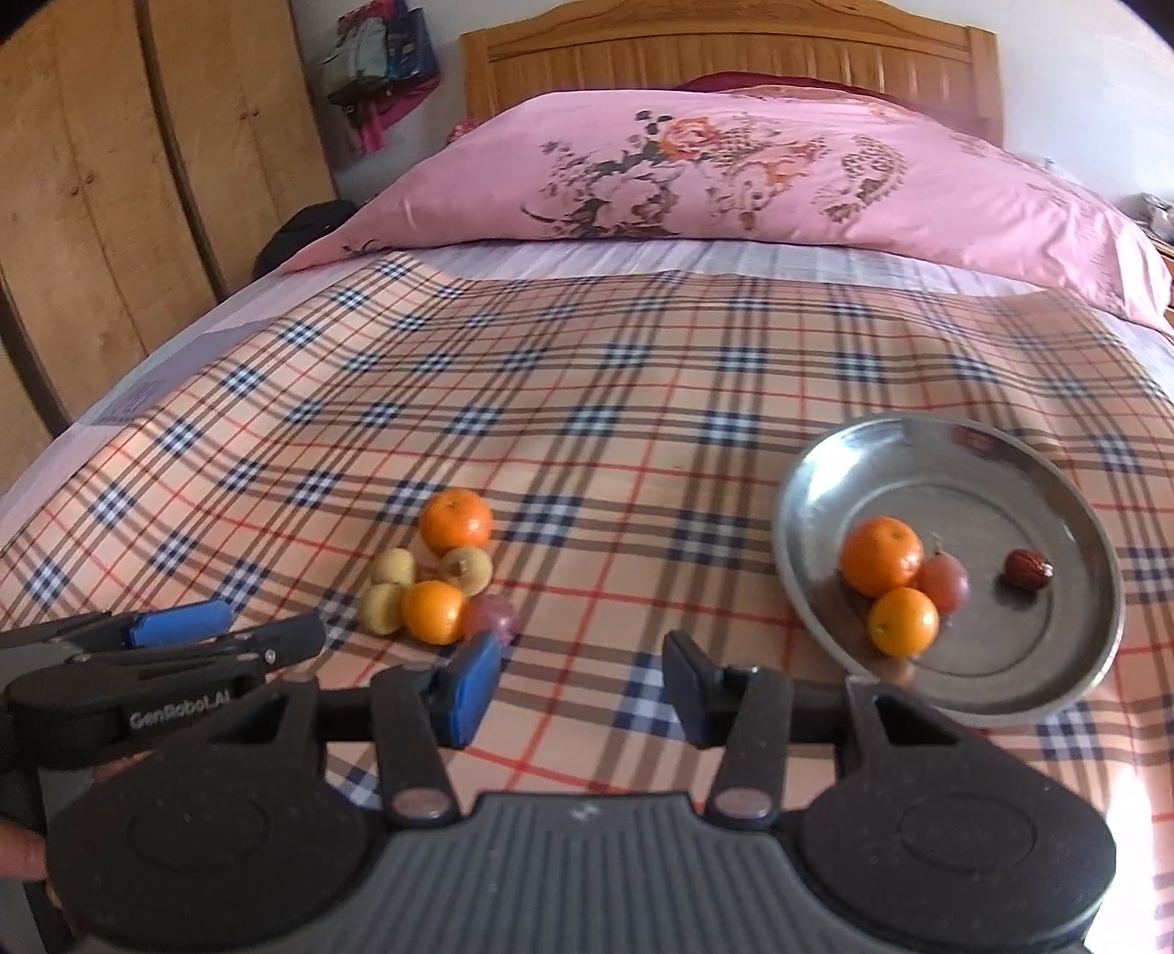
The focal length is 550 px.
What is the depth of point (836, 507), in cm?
28.9
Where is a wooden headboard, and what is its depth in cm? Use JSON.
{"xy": [588, 44], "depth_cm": 140.6}
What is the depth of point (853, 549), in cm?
24.6
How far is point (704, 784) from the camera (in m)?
0.20
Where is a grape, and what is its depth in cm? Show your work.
Position in the image: (486, 614)
Endpoints: (463, 611), (517, 625)
Size in the image = √((517 - 463)² + (625 - 611)²) = 56 px
Physical size ≈ 2.7 cm
Distance = focal length · physical size / size in the image = 550 · 2.7 / 56 = 26.5 cm
